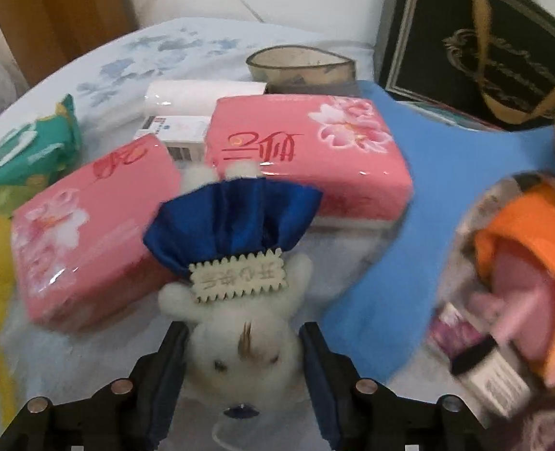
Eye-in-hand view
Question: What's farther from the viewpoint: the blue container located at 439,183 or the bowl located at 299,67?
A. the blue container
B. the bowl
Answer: B. the bowl

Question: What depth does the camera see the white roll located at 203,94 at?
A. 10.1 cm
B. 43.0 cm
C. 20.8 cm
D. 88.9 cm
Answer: C. 20.8 cm

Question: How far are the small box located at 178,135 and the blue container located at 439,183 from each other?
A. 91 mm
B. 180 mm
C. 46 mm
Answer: B. 180 mm

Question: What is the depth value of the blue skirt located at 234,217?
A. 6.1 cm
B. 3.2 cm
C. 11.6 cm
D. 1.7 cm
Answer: C. 11.6 cm

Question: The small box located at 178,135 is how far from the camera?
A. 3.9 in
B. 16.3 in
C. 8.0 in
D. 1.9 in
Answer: C. 8.0 in

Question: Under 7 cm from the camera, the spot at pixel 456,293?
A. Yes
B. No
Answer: B. No

